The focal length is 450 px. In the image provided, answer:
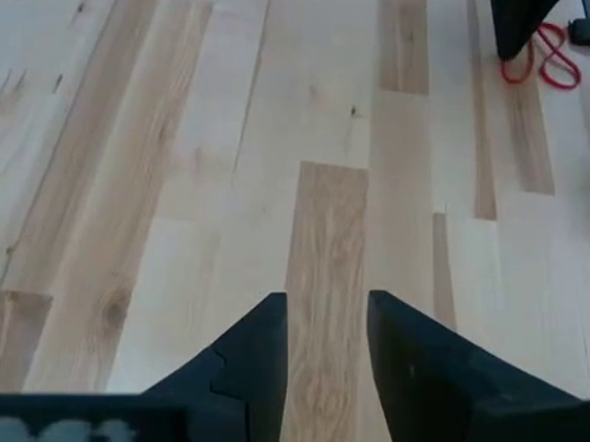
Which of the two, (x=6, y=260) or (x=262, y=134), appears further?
(x=262, y=134)

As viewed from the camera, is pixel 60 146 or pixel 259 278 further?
pixel 60 146

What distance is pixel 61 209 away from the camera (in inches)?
11.04

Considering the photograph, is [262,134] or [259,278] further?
[262,134]

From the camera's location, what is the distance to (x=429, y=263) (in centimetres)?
28.2

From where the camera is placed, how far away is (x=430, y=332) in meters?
0.08

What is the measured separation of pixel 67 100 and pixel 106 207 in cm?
9.4

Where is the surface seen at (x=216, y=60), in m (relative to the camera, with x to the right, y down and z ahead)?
(-0.060, -0.122, 0.345)

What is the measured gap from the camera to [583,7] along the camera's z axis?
40.6cm

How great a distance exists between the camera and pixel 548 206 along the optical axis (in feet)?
1.01

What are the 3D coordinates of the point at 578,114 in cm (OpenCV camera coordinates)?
(21.8, -8.2, 34.8)

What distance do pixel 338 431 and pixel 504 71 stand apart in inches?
11.85

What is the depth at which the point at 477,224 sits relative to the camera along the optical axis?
0.975ft

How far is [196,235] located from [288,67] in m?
0.15

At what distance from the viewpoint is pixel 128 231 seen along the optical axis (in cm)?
27.7

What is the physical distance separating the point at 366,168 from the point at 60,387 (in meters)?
0.23

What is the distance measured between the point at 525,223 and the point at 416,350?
263mm

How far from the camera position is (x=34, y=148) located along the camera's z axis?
0.980ft

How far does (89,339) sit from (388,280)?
0.578 ft

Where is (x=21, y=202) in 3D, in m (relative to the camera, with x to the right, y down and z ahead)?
(-0.172, -0.012, 0.280)

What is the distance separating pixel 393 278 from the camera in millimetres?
276

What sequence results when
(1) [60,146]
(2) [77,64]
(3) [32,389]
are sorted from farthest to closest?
(2) [77,64]
(1) [60,146]
(3) [32,389]

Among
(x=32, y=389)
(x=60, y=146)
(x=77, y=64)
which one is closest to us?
(x=32, y=389)
